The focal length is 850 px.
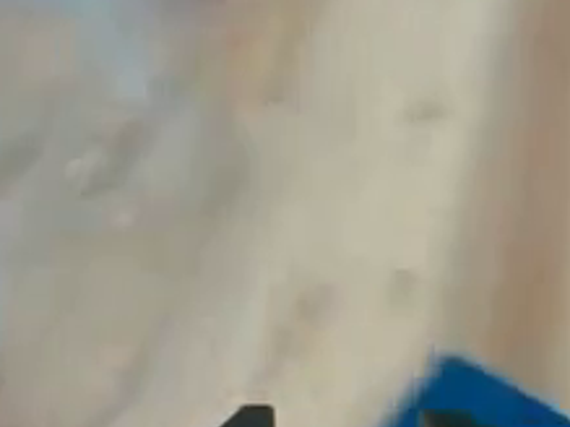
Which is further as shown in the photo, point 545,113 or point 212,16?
point 212,16

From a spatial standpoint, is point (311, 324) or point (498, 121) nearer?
point (311, 324)

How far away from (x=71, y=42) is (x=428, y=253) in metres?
0.189

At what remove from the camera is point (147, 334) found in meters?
0.266

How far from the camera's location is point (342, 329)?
258 mm

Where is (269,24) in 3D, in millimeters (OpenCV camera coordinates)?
(-7, -77, 357)

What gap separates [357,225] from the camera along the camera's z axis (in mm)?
283

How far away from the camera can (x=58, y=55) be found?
365mm

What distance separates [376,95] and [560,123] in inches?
2.65

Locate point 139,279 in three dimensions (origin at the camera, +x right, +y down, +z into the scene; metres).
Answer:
(-0.049, 0.022, 0.281)

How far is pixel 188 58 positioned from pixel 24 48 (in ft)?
0.254

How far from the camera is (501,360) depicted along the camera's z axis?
0.244 metres

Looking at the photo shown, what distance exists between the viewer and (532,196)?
0.281m

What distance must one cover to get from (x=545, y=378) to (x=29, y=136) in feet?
0.702

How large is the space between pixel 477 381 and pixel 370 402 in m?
0.031

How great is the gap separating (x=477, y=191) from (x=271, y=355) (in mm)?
90

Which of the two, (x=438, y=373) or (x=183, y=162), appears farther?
(x=183, y=162)

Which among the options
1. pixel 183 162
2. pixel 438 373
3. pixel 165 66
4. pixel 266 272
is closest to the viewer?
pixel 438 373

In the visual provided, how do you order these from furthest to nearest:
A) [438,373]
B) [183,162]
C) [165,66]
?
1. [165,66]
2. [183,162]
3. [438,373]

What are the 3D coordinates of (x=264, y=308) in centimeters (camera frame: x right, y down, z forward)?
(-0.7, 3.1, 26.8)

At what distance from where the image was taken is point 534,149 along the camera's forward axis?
29.3cm

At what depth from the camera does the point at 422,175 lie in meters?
0.293

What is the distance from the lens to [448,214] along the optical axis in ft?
0.920
